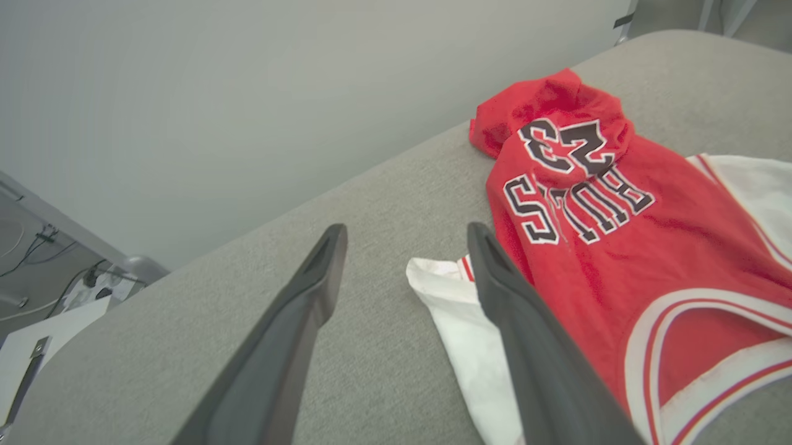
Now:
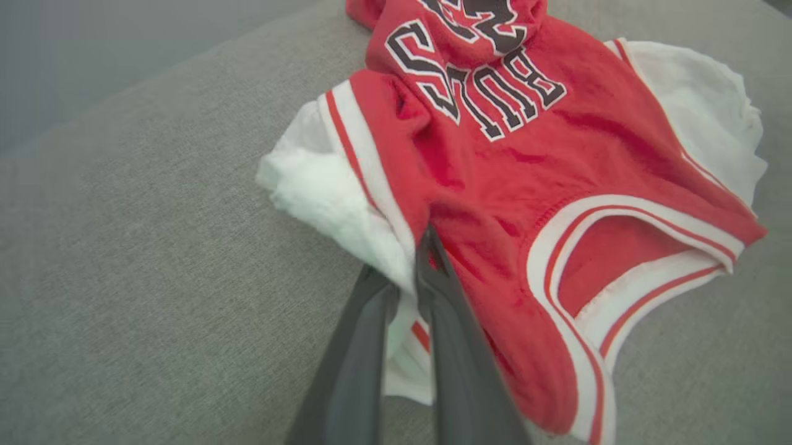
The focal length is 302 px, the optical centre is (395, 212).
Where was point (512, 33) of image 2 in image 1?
[602, 160]
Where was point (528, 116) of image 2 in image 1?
[620, 221]
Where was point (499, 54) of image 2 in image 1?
[591, 175]
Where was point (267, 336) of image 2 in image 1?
[424, 367]
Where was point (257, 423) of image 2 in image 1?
[417, 424]
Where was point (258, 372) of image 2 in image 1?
[418, 390]
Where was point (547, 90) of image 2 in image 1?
[636, 199]
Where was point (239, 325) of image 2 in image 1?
[406, 356]
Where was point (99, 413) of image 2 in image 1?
[320, 400]
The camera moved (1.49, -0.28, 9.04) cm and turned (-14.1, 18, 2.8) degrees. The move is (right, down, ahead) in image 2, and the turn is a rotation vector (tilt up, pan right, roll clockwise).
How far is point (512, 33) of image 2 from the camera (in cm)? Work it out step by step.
Same point in image 1: (602, 160)
Lens distortion: small
With the camera's turn undone = (602, 160) rotated by (14.1, -18, -2.8) degrees = (489, 85)
Disparity in y = 85 − 33 = 52 px
Pixels from centre = 85 − 212 = -127 px
Depth = (focal length × move down − pixels from centre × move ahead) / disparity = (302 × (-0.28) − (-127) × 9.04) / 52 = (-84.56 − (-1148.08)) / 52 = 1063.52 / 52 = 20.5 cm
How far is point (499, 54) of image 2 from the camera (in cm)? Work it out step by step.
Same point in image 1: (591, 175)
Lens distortion: small
With the camera's turn undone = (591, 175) rotated by (14.1, -18, -2.8) degrees = (479, 99)
Disparity in y = 99 − 54 = 45 px
Pixels from centre = 99 − 212 = -113 px
Depth = (focal length × move down − pixels from centre × move ahead) / disparity = (302 × (-0.28) − (-113) × 9.04) / 45 = (-84.56 − (-1021.52)) / 45 = 936.96 / 45 = 20.8 cm
